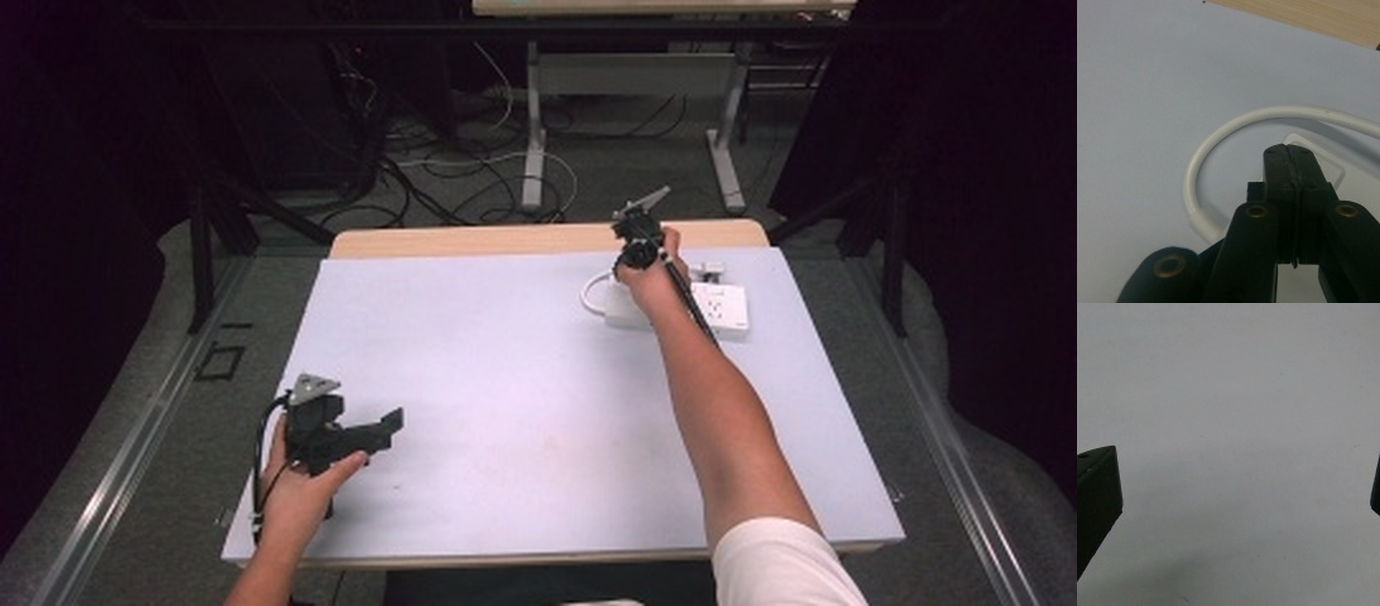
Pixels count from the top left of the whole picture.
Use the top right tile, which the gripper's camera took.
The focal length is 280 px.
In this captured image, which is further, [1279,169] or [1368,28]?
[1368,28]

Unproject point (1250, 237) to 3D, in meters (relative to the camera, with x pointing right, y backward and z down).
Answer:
(0.005, -0.062, 0.020)

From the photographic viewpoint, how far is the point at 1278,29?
17.5 cm

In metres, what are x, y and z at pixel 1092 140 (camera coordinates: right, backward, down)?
(-0.084, -0.182, -0.007)

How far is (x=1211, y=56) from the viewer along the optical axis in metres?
0.180

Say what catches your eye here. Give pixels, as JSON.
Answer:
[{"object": "strip", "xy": [1374, 209]}]

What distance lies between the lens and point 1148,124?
0.581 feet

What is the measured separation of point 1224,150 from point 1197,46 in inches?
2.92

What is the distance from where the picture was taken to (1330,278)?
0.066m

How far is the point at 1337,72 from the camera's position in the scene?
159mm

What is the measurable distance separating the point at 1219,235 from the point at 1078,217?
3.44 inches

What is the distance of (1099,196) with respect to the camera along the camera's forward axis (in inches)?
6.79

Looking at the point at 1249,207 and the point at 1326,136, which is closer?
the point at 1249,207

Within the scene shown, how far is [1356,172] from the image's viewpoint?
0.121m

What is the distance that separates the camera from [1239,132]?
16.3 cm

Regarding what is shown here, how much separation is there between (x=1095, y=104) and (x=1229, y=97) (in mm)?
88

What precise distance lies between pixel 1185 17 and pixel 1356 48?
4.56 inches

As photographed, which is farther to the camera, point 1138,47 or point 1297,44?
point 1138,47
